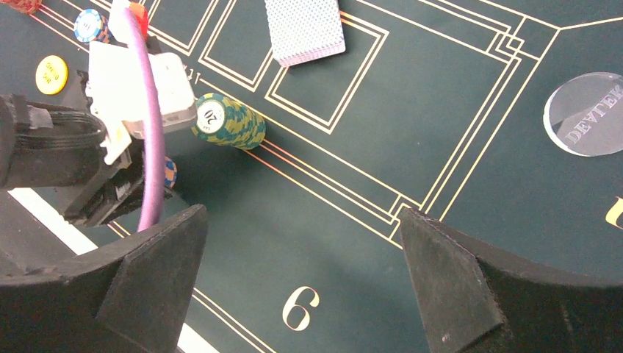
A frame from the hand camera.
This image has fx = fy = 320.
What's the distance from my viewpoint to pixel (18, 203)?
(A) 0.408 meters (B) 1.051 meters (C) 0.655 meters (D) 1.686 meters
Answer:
A
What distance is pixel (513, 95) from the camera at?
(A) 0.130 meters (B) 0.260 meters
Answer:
B
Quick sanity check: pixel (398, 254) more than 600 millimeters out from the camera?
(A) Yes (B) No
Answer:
B
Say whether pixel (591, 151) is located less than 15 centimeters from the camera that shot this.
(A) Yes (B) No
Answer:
B
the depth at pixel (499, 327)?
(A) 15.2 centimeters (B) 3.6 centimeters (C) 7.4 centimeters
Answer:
C
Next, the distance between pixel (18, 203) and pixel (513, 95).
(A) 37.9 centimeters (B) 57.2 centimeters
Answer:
B
